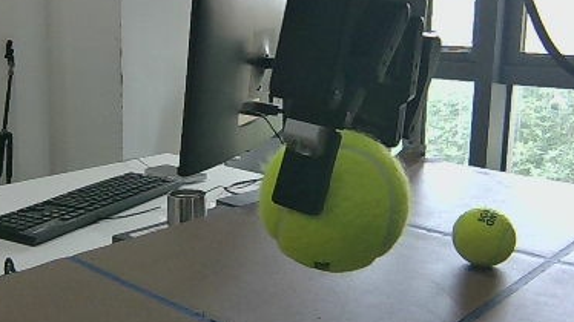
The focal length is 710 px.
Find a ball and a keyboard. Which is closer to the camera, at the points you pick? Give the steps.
Ball: at (359, 223), depth ≈ 30.9 cm
Keyboard: at (39, 223), depth ≈ 123.2 cm
Depths: 30.9 < 123.2
Closer to the camera: ball
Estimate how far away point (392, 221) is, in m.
0.312
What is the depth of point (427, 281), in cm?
76.7
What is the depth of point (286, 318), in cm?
67.4
